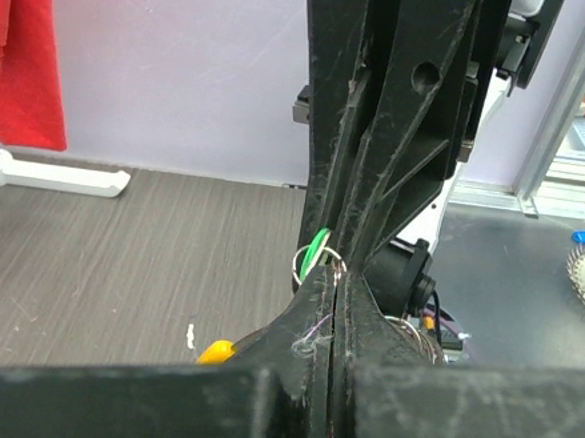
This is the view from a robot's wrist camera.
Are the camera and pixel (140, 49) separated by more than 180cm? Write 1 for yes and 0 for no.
0
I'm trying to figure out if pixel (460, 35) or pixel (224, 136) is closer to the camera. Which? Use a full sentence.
Weighing pixel (460, 35) against pixel (224, 136) for camera distance, the nearer is pixel (460, 35).
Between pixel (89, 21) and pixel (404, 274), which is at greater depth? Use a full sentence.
Comparing pixel (89, 21) with pixel (404, 274), the object at greater depth is pixel (89, 21).
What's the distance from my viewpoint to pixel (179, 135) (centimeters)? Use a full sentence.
The distance between the lens and pixel (179, 135) is 80.6cm.
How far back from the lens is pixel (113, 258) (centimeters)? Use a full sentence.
The camera's distance to pixel (113, 258) comes out to 65.1cm.
